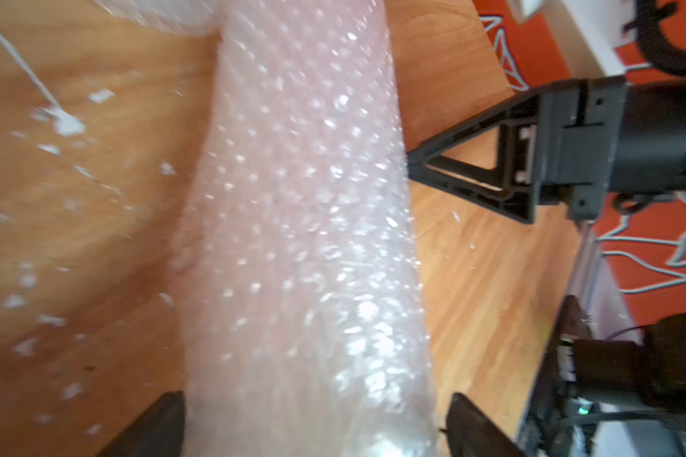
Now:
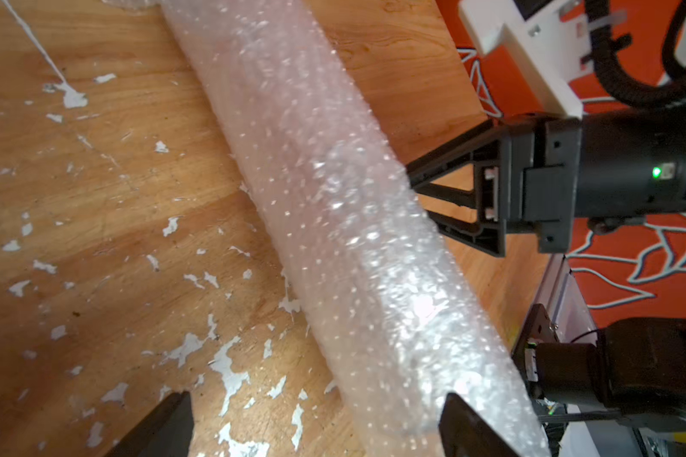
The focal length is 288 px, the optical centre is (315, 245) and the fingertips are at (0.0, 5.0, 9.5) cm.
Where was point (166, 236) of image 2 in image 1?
[180, 269]
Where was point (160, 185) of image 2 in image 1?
[169, 212]
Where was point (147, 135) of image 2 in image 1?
[151, 156]
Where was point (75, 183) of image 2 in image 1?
[77, 222]
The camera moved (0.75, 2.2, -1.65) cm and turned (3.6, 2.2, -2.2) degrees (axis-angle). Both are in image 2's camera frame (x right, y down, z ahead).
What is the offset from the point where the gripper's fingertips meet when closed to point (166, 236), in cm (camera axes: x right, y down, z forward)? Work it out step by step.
Match in image 1: (180, 269)
Lens distortion: small
With the camera's turn undone = (180, 269) rotated by (-3.6, -2.2, 2.2) degrees = (164, 282)
Parallax in y = 282 - 236 = 46 px
Pixels from centre = 282 - 245 = 37 px
Depth = (focal length · move down - pixels from centre · move ahead) / parallax = (288 · 2.2 - 37 · (-1.65)) / 46 = (633.6 - (-61.05)) / 46 = 694.65 / 46 = 15.1 cm
Right of the camera = (x - centre x) · depth / focal length = (166 - 315) · 15.1 / 288 = -7.8 cm
Down from the camera = (y - centre y) · depth / focal length = (236 - 245) · 15.1 / 288 = -0.5 cm
Offset = (right, down, depth) - fingertips = (-7.8, -0.5, 15.1) - (0.0, 5.0, 9.5) = (-7.8, -5.5, 5.6) cm
Is that point where the fingertips would close? no
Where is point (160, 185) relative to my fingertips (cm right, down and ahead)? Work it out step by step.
Match in image 1: (169, 212)
Lens distortion: small
With the camera's turn undone = (169, 212) rotated by (-3.6, -2.2, 2.2) degrees = (157, 224)
Parallax in y = 224 - 185 = 39 px
Pixels from centre = 224 - 245 = -21 px
Depth = (focal length · move down - pixels from centre · move ahead) / parallax = (288 · 2.2 - (-21) · (-1.65)) / 39 = (633.6 - 34.65) / 39 = 598.95 / 39 = 15.4 cm
Right of the camera ≈ -8.4 cm
Down from the camera ≈ -3.0 cm
Offset = (right, down, depth) - fingertips = (-8.4, -3.0, 15.4) - (0.0, 5.0, 9.5) = (-8.4, -8.0, 5.9) cm
Is that point where the fingertips would close? no
